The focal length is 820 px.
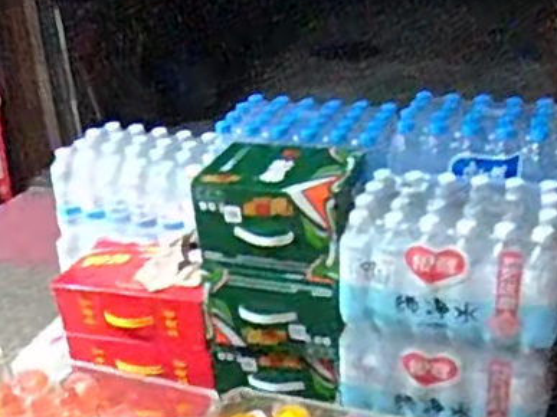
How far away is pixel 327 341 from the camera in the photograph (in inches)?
59.30

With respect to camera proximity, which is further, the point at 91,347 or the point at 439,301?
the point at 91,347

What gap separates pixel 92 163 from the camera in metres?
1.809

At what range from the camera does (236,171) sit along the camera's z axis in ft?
4.796

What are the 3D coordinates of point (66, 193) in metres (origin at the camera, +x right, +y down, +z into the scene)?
(-0.473, -0.033, 1.856)

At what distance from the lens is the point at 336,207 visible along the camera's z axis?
1359mm

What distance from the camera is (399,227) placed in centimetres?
133.6

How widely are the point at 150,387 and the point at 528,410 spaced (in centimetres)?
75.3

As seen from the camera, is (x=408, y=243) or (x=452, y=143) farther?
(x=452, y=143)

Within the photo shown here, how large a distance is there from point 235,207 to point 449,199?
0.369m

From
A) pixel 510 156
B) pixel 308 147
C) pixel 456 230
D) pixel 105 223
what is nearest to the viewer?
pixel 456 230

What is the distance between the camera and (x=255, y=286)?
150.5 centimetres

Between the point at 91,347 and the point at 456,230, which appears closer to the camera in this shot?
the point at 456,230

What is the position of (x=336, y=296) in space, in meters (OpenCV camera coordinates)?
(0.102, 0.156, 1.441)

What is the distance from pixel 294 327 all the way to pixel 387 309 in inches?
8.26

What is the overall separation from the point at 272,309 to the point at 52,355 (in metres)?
0.721

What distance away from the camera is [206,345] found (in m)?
1.622

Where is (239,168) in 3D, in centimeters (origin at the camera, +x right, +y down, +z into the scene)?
(-6.9, -7.0, 146.9)

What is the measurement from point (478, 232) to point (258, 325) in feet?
1.563

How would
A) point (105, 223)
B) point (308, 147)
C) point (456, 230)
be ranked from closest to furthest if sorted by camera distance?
point (456, 230) → point (308, 147) → point (105, 223)

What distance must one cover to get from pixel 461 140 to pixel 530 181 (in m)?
0.143

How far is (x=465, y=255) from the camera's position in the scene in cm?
128.6

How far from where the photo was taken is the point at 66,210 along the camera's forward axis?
185.9 centimetres
